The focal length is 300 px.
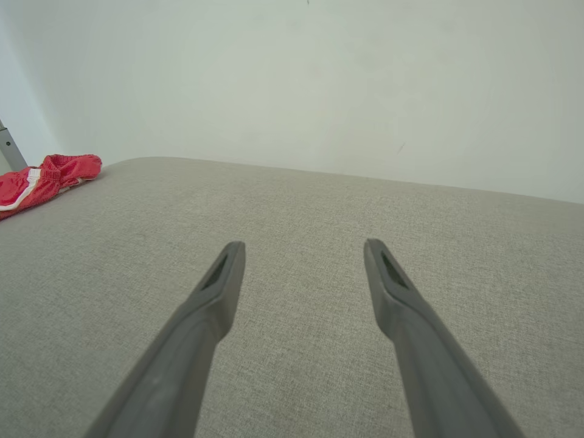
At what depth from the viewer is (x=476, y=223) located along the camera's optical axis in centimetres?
30.0

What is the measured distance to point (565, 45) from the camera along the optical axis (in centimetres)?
39.1

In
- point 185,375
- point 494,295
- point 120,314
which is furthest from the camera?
point 120,314

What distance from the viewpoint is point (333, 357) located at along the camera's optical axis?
0.193 metres

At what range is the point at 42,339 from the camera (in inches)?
9.35

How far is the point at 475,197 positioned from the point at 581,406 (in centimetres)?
25.6

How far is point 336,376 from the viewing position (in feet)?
0.600

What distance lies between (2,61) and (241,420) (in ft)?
4.210

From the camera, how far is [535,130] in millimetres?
458

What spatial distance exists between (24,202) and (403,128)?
0.616 meters

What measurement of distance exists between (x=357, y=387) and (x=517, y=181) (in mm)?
521

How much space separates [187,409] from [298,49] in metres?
0.616

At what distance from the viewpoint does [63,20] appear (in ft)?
2.558

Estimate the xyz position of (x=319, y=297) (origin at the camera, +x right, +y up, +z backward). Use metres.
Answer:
(0.022, -0.061, -0.233)

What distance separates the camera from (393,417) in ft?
0.525

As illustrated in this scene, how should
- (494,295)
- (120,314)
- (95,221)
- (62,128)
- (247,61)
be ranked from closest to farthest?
1. (494,295)
2. (120,314)
3. (95,221)
4. (247,61)
5. (62,128)

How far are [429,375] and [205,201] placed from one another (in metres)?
0.355

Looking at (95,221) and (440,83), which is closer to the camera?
(95,221)

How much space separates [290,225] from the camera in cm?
31.9

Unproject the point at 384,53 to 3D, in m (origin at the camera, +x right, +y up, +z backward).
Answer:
(0.160, 0.287, -0.501)

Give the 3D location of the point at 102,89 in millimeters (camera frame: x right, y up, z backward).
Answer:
(-520, 356, -842)

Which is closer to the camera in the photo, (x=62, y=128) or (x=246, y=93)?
(x=246, y=93)

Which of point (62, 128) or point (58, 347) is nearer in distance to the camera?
point (58, 347)
